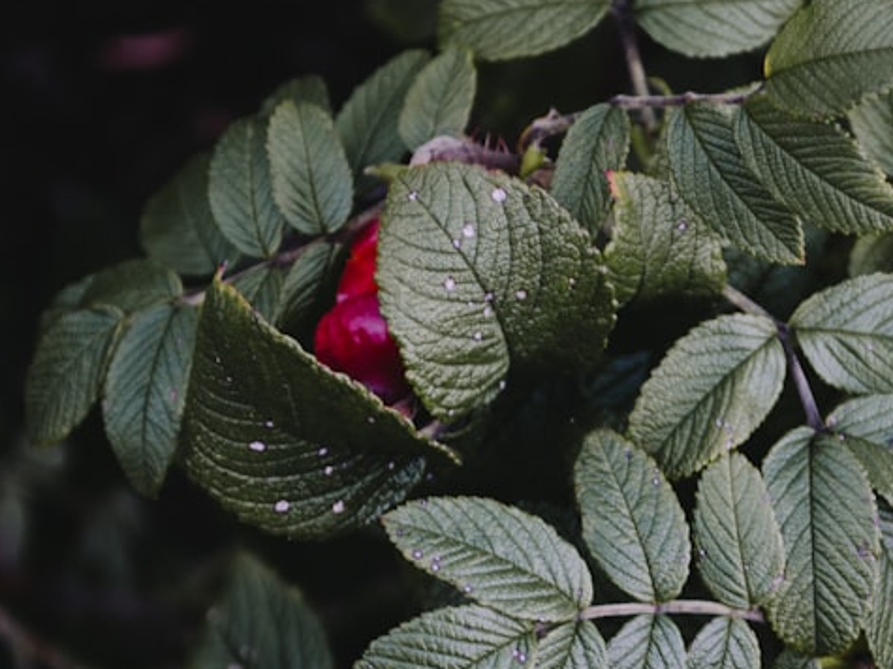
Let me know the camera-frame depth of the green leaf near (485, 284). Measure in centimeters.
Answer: That's 26.7 cm.
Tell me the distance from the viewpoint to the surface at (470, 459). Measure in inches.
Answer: The camera is 11.4 in from the surface at (470, 459).
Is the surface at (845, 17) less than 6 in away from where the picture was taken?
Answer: No
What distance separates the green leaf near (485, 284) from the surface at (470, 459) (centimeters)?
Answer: I'd say 3.1 cm.
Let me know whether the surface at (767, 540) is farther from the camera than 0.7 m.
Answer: No
